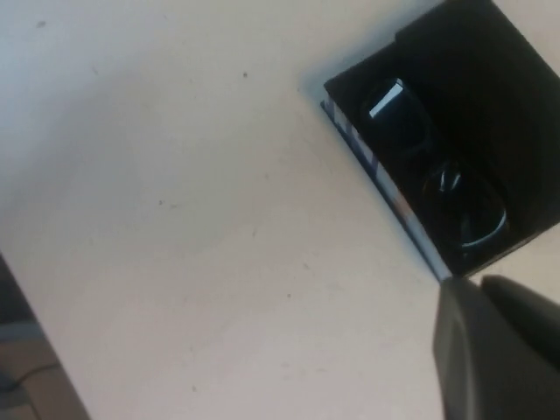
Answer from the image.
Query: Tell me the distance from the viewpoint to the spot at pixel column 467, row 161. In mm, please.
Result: 354 mm
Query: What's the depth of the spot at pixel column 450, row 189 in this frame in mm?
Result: 351 mm
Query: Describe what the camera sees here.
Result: A pale, lightly marked flat surface fills most of the view. Toward the upper right is a dark, book-like or box-like object with dark-lensed glasses on it, and part of a dark gripper shows at the lower right. A brownish area with a dark cord is visible past the surface's edge at the lower left.
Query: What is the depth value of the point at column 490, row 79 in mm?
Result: 356 mm
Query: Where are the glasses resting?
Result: The glasses are on the dark, book-like or box-like object.
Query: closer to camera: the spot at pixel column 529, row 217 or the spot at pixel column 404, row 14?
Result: the spot at pixel column 529, row 217
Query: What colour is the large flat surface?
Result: Off-white
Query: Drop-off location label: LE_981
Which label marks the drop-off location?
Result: The drop-off location is labelled LE_981.
